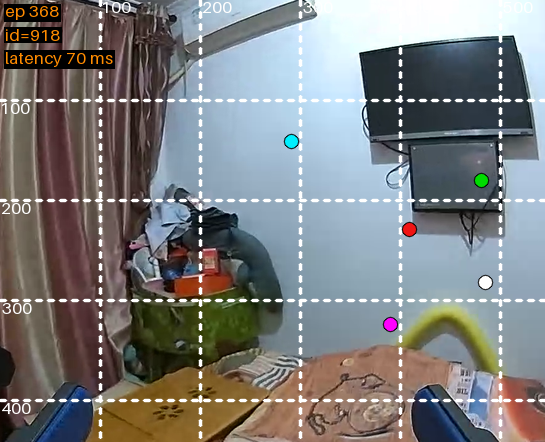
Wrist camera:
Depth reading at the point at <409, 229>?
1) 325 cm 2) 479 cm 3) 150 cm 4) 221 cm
3
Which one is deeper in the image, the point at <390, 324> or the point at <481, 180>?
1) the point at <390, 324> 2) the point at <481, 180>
1
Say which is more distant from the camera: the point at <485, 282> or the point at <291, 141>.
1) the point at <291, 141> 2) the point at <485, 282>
1
